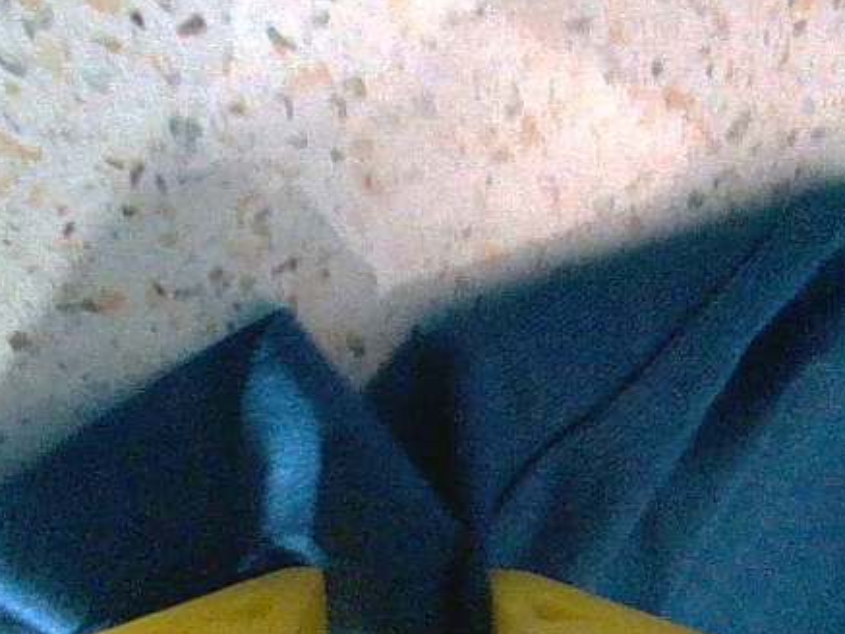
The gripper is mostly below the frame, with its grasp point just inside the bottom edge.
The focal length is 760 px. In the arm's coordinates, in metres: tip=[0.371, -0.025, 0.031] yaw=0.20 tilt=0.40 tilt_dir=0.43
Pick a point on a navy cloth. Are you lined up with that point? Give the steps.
Navy cloth: at (393, 526)
Where the gripper would land: (402, 607)
Gap right in the image ≈ 0.000 m
Gap up in the image ≈ 0.010 m
Image right, in the arm's axes = (cos(yaw), sin(yaw)) = (cos(0.20), sin(0.20)) = (0.980, 0.199)
Image up, in the arm's axes = (-sin(yaw), cos(yaw)) = (-0.199, 0.980)
Move = gap right · image right + gap up · image up = 0.000 · (0.980, 0.199) + 0.010 · (-0.199, 0.980) = (-0.002, 0.010) m
New position = tip + move = (0.371, -0.025) + (-0.002, 0.010) = (0.369, -0.015) m
Length of the move = √((-0.002)² + 0.010²) = 0.010 m
Lined up (within 0.02 m)? 0.010 < 0.02, so yes
